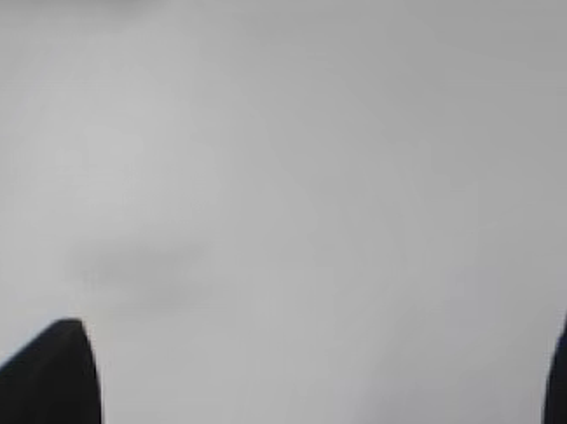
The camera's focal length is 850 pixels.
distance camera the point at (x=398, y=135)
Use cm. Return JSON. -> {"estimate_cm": 34.6}
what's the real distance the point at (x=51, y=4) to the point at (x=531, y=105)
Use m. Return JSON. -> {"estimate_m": 0.202}
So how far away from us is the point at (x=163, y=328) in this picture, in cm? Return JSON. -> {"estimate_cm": 33.9}
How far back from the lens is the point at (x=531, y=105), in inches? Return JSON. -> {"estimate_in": 13.6}
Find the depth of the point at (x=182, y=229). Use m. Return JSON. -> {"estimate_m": 0.344}
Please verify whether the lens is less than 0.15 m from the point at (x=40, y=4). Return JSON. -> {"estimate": false}
